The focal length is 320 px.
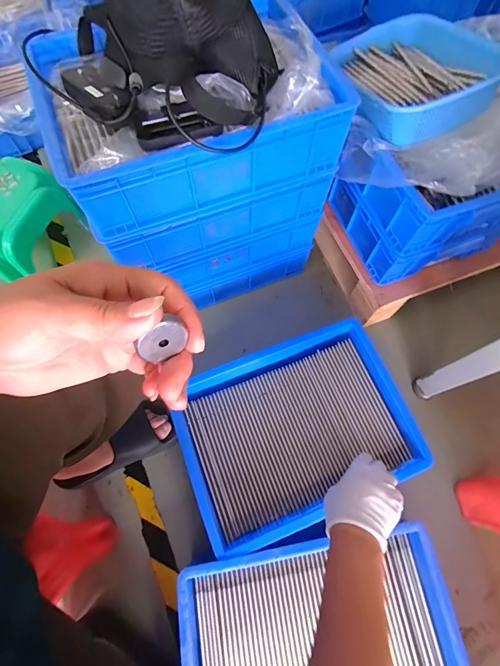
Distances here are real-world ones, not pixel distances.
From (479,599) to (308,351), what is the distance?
53.3 cm

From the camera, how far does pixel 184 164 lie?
16.42 inches

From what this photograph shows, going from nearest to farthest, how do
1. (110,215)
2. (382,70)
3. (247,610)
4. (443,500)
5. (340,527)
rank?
1. (340,527)
2. (110,215)
3. (247,610)
4. (382,70)
5. (443,500)

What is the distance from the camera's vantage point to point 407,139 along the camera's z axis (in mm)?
511

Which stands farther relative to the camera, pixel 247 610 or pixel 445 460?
pixel 445 460

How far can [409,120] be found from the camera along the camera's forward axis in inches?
19.48

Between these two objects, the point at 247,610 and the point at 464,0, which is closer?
the point at 247,610

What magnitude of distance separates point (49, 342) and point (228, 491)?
0.51 meters

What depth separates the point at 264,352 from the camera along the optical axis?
62.6 cm

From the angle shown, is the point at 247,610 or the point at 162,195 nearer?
the point at 162,195

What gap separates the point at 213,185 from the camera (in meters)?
0.47

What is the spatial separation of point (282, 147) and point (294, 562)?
0.65 meters

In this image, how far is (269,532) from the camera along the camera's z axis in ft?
1.71

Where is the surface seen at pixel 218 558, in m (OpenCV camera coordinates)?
(-0.050, 0.354, 0.501)

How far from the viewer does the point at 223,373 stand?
2.025 feet

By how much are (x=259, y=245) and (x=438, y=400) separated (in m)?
0.60

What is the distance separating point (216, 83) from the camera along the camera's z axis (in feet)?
1.33

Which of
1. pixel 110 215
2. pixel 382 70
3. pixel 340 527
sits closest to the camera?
pixel 340 527

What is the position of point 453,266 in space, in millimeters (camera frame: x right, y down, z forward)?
(431, -142, 688)

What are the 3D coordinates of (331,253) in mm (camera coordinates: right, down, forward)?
(193, -189, 773)

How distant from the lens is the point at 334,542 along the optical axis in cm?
39.0

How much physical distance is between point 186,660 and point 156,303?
57.2cm

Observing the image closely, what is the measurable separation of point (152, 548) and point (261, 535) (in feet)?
0.75
